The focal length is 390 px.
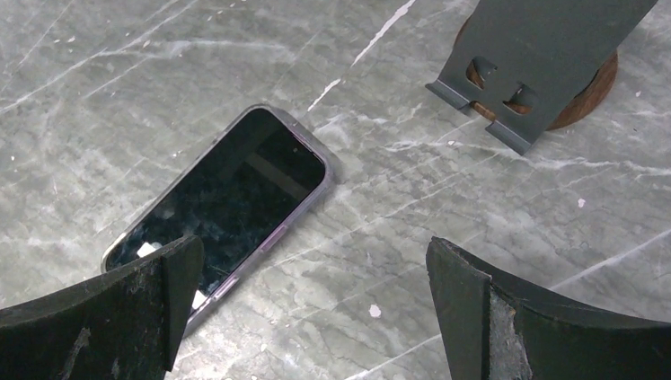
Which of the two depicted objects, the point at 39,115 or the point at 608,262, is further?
the point at 39,115

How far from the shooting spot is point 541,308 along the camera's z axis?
0.253 feet

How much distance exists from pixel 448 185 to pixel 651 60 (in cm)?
14.2

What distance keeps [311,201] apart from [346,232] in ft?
0.09

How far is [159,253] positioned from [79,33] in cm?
27.9

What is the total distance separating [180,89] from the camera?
0.912ft

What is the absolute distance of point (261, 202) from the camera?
236mm

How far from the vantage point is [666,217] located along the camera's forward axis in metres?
0.21

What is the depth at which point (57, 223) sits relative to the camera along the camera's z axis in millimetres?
265

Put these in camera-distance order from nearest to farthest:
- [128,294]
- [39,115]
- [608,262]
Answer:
[128,294] → [608,262] → [39,115]

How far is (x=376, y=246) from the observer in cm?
23.0

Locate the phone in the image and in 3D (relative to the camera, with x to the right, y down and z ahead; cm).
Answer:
(228, 196), at (-6.6, 0.4, 24.0)

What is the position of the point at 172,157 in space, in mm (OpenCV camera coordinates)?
(-112, -22, 265)

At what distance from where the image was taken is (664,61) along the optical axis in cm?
23.4

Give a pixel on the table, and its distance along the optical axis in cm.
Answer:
(76,75), 29.5 cm

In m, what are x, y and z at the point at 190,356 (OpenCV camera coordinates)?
(-0.087, 0.100, 0.229)

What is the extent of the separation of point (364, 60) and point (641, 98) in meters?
0.17

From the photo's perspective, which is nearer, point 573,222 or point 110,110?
point 573,222

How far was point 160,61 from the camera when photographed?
28.7 centimetres
